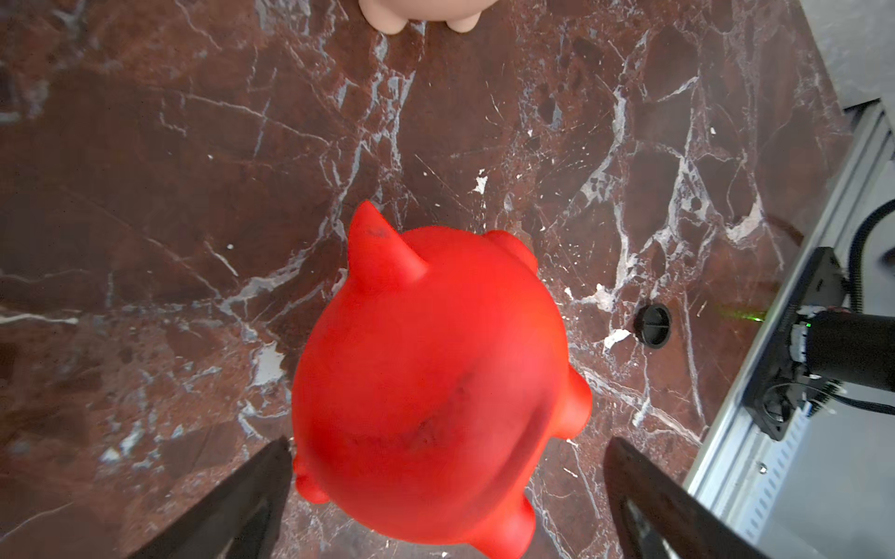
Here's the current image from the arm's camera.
**Question:** What lateral and vertical jog brings the TCP onto the line toward the red pig at pixel column 437, row 362?
**Answer:** Left by 3mm, up by 24mm

**Question:** I need to know whether the loose black plug at pixel column 653, row 324 is less than 100mm from the hand's fingertips. (yes/no)
**Answer:** No

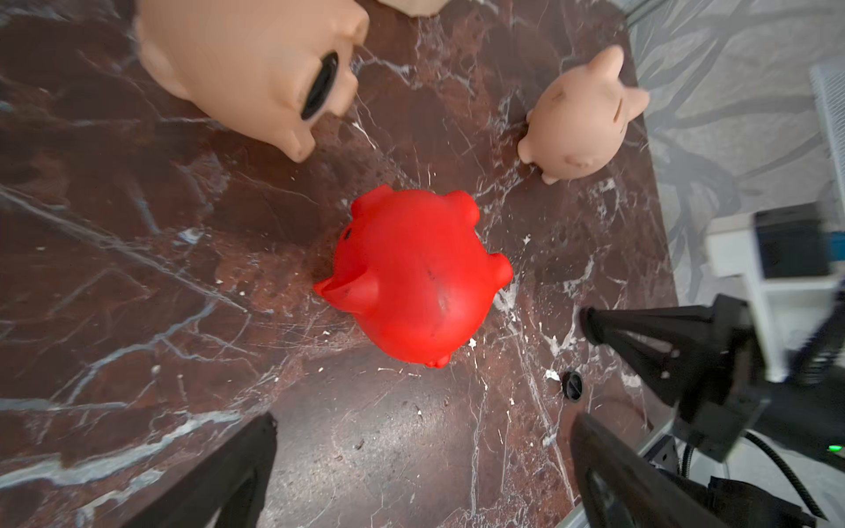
**Question:** What lateral and vertical jog brings the TCP onto the line toward the peach piggy bank at pixel column 247, row 64?
**Answer:** Left by 86mm, up by 104mm

**Question:** I need to know whether the loose black plug at pixel column 572, row 385 is less than 190mm from the hand's fingertips. (yes/no)
**Answer:** No

